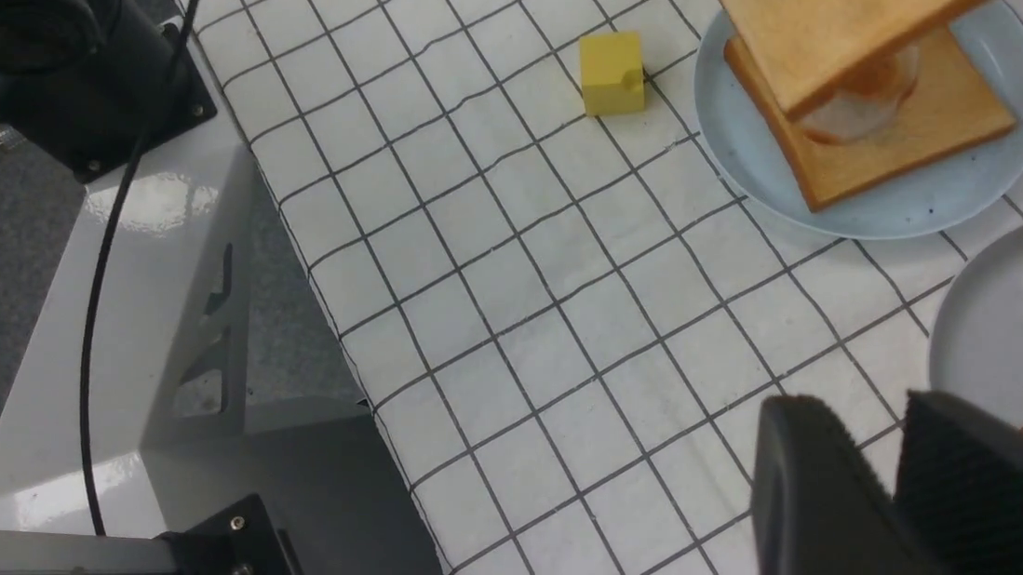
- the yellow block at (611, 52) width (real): 35 mm
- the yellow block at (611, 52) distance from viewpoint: 487 mm
